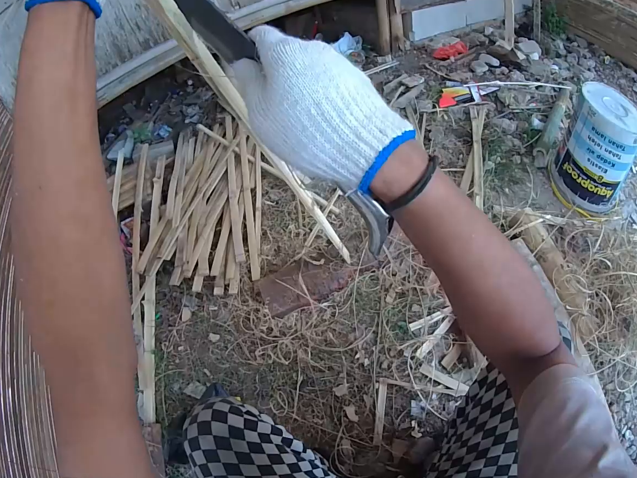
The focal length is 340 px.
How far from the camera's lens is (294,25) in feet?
7.081

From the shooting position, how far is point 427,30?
5.734 ft

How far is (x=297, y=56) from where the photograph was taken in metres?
0.187

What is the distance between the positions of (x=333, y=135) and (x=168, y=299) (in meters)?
0.926

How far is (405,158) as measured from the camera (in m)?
0.189

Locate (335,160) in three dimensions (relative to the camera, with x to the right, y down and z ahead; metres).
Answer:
(0.010, -0.045, 0.191)

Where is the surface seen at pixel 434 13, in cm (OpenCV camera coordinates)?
(78.0, -142.7, 170.9)

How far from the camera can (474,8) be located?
182.8 centimetres

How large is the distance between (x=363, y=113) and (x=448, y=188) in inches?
2.76

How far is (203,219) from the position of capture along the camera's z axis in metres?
1.060

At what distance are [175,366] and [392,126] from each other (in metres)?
0.859

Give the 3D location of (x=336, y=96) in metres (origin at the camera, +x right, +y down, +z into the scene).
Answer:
(0.012, -0.082, 0.183)

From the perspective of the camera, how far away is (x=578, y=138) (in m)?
0.830

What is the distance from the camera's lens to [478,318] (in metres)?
0.251

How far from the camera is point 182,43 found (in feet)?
0.728

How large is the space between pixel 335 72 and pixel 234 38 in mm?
95

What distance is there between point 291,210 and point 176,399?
668mm

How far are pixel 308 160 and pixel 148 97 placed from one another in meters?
2.472
